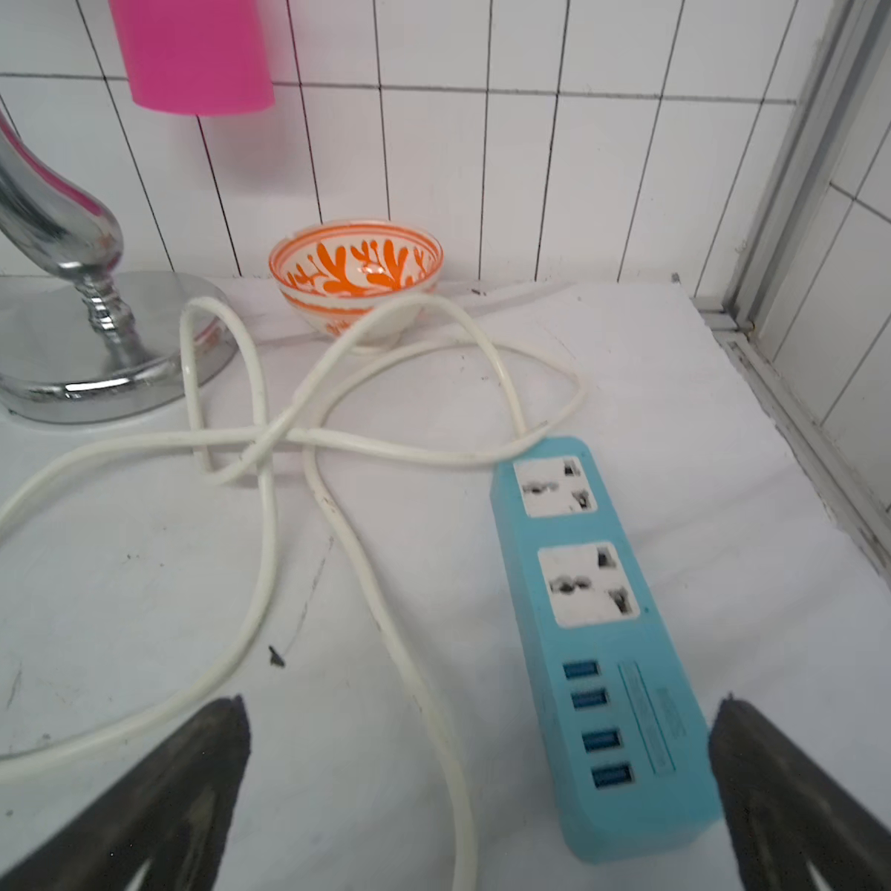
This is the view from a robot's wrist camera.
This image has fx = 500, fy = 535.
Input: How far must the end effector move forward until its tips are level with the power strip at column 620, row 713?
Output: 4.6 cm from the fingertips.
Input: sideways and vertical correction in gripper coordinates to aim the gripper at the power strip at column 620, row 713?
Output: Move 4.5 cm to the right and 5.7 cm down.
